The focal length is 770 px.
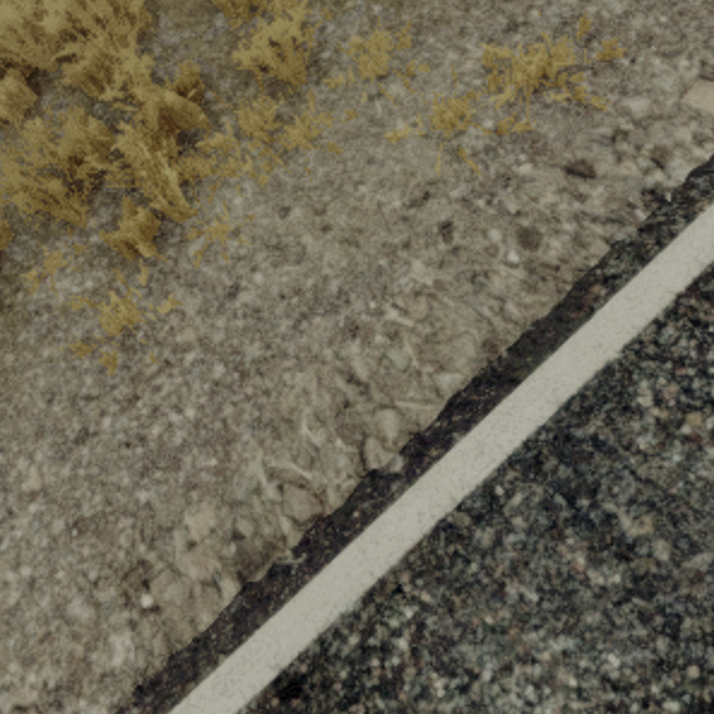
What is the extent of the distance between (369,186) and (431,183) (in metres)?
0.31

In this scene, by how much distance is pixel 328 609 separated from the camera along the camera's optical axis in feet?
9.93

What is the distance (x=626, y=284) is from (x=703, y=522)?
909 mm

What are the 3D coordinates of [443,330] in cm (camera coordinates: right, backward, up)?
(36, -342, 14)

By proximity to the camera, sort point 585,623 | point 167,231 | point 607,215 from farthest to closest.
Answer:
point 167,231 > point 607,215 > point 585,623

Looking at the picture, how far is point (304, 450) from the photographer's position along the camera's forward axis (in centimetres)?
339

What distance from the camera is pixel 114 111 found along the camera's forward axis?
4417mm

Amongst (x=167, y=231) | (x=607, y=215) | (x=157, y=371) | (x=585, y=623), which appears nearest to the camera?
(x=585, y=623)

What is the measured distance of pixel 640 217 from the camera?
333cm

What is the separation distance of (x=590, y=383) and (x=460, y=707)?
1.20 meters

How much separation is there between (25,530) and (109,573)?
1.67 ft

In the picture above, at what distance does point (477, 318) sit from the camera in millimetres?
3389

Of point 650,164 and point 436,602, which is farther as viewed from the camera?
point 650,164

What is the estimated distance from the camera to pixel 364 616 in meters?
2.98

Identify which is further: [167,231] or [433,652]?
[167,231]

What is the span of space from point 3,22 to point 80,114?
106cm

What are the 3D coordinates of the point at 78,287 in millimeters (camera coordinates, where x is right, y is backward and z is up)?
(-1509, -4028, 387)

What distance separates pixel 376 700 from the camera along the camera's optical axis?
2.87 m

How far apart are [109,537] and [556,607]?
190 cm

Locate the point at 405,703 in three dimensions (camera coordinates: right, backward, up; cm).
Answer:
(14, -284, -113)

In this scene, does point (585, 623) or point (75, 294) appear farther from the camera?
point (75, 294)

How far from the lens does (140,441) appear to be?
363 cm

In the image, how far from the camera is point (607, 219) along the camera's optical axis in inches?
133
